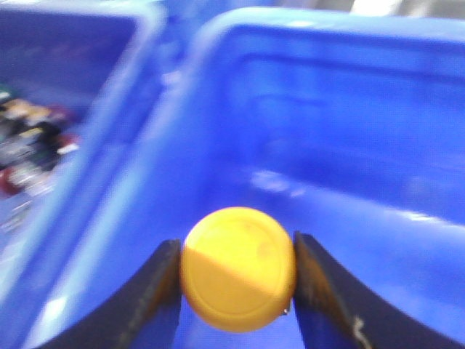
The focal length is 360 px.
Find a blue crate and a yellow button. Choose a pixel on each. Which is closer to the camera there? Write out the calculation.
Blue crate: pixel (320, 120), depth ≈ 31.6 cm
Yellow button: pixel (237, 259), depth ≈ 11.5 cm
Comparison: 11.5 < 31.6
Closer: yellow button
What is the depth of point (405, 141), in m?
0.296
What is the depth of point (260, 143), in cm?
36.3
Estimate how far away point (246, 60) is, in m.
0.278
